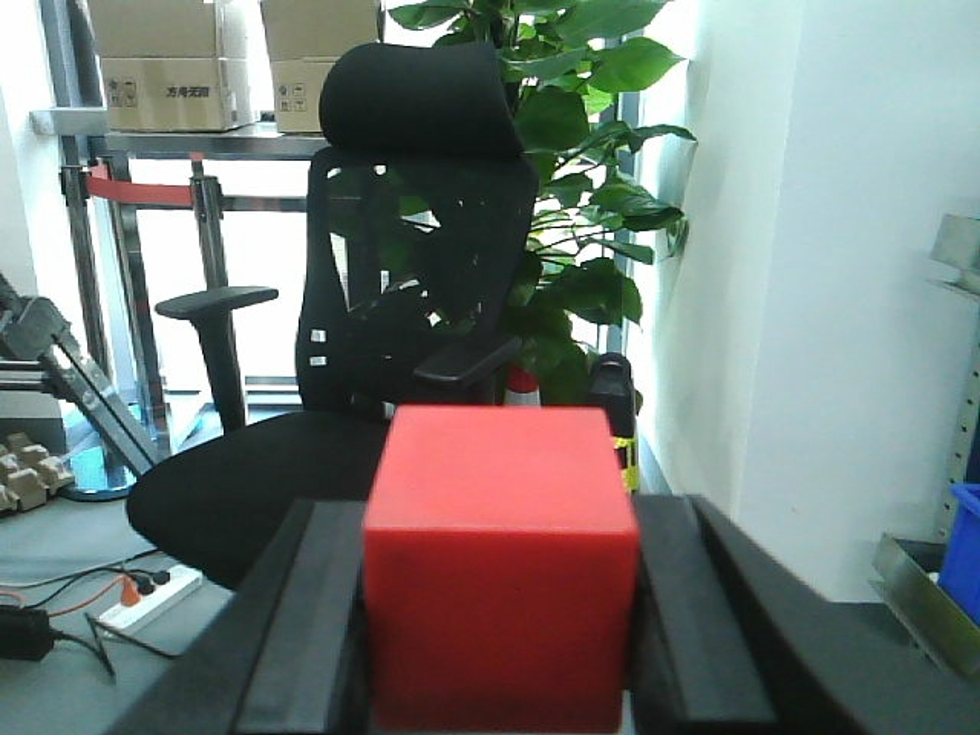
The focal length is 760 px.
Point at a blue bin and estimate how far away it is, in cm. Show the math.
Pixel: (966, 538)
Endpoints: (959, 484), (959, 605)
Span in pixels = 605 - 484 = 121 px
True span ~ 17.8 cm
Depth = focal length * true span / span in pixels = 760 * 17.8 / 121 = 111.8 cm
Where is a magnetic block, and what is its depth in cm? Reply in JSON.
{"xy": [499, 567], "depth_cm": 8.3}
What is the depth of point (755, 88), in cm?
133.5
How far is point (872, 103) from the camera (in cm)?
117.0
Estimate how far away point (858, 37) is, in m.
1.148
